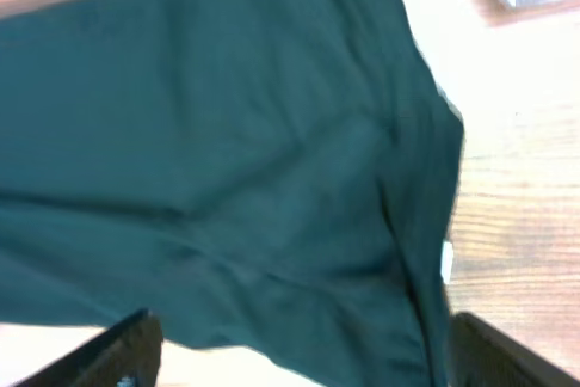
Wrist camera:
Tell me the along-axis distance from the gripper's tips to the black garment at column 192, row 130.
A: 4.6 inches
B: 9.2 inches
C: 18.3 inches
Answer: B
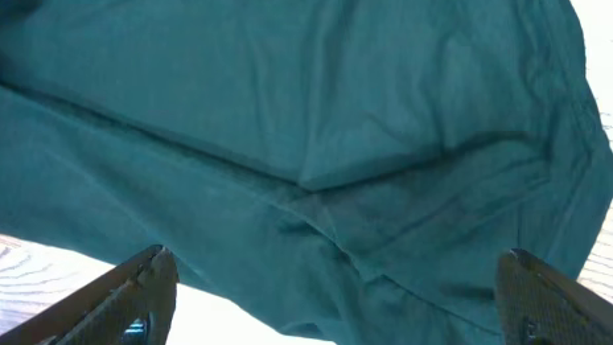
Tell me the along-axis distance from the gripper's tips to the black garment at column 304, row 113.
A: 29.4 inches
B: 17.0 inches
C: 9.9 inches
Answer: C
